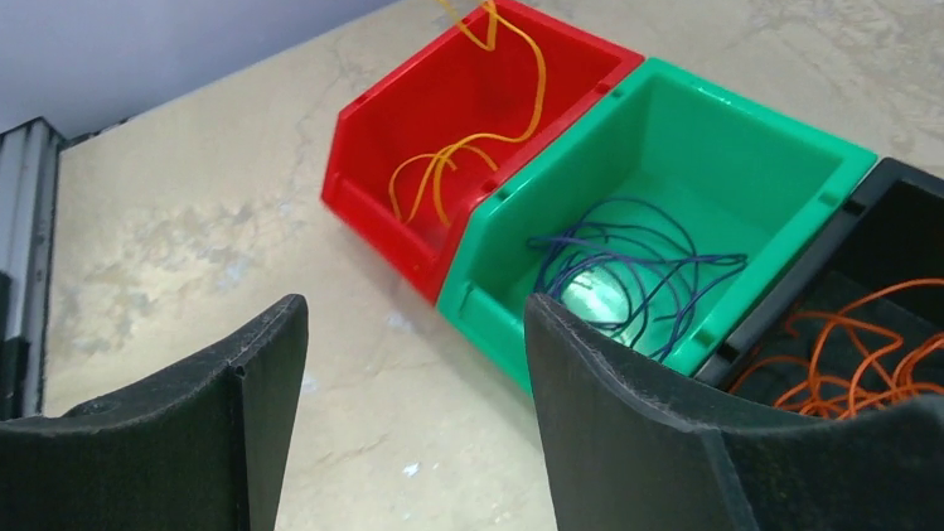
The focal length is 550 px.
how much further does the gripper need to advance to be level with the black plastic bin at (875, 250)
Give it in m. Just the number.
0.080
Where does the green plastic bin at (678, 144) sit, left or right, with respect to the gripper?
right
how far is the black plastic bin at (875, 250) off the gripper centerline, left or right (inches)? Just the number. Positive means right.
+8.7
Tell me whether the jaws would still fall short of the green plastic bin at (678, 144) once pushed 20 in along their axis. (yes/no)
no
